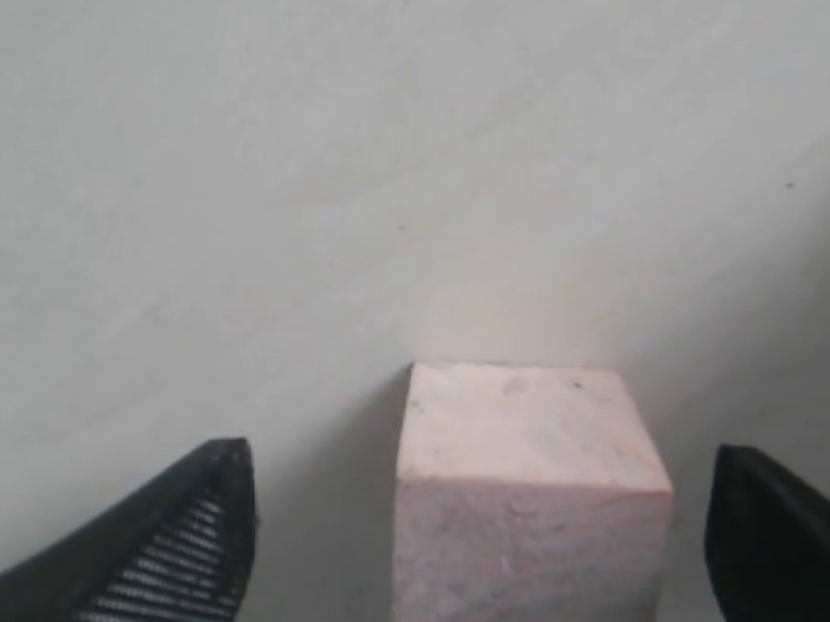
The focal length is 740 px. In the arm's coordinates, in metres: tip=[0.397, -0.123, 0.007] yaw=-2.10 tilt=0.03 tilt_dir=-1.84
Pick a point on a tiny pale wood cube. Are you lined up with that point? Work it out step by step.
Tiny pale wood cube: pixel (524, 516)
Where the gripper would land: (492, 497)
Error right in the picture ≈ 0.003 m
Error up in the picture ≈ 0.010 m (as if seen from straight overhead; perspective puts the point's pixel below the landing spot)
Picture right, in the arm's axes = (cos(yaw), sin(yaw)) = (cos(-2.10), sin(-2.10)) = (-0.505, -0.863)
Picture up, in the arm's axes = (-sin(yaw), cos(yaw)) = (0.863, -0.505)
Move = error right × picture right + error up × picture up = 0.003 × (-0.505, -0.863) + 0.010 × (0.863, -0.505) = (0.007, -0.008) m
Target = tip + move = (0.397, -0.123) + (0.007, -0.008) = (0.404, -0.131) m
Length of the move = √(0.007² + (-0.008)²) = 0.011 m
Lined up (within 0.02 m)? 0.011 < 0.02, so yes
